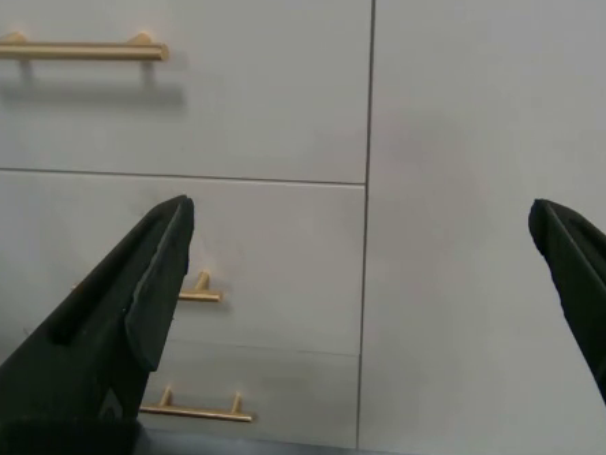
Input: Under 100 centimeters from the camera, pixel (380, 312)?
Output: yes
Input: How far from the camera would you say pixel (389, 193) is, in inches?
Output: Pixel (389, 193) sits about 13.9 inches away.
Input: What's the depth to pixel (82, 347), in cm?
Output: The camera is 7.7 centimeters from pixel (82, 347).
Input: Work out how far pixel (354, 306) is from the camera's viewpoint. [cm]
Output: Close to 45.6 centimeters.
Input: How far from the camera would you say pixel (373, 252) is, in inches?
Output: Roughly 15.7 inches.
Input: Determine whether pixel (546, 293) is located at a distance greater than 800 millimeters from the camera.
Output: no
